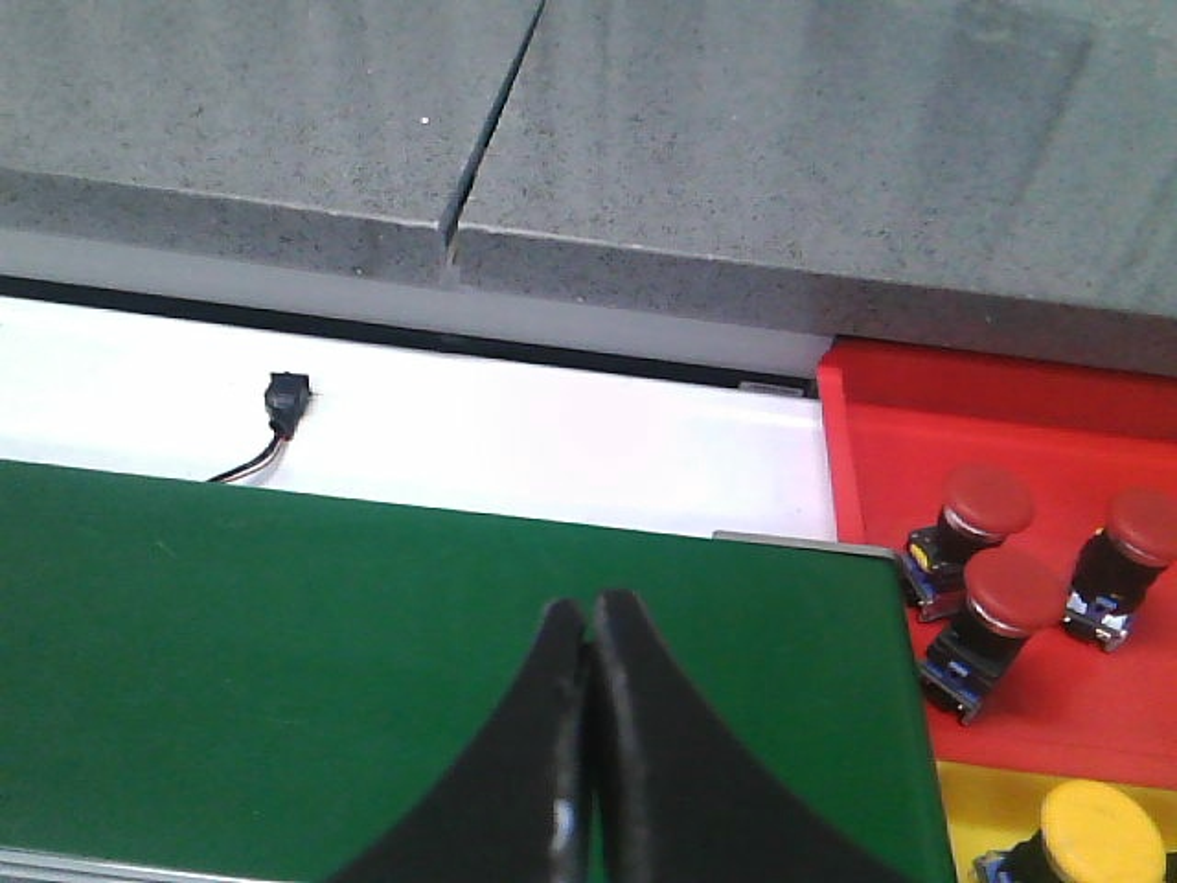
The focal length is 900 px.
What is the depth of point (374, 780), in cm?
29.4
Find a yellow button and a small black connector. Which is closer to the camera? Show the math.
Yellow button: at (1100, 837), depth ~ 29.0 cm
Small black connector: at (287, 394), depth ~ 49.5 cm
Depths: 29.0 < 49.5
Answer: yellow button
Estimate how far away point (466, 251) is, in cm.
48.7
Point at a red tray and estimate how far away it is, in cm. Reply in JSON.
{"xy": [1076, 709], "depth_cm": 40.3}
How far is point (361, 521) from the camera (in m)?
0.365
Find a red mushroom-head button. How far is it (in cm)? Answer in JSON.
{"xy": [1016, 593], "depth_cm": 35.4}
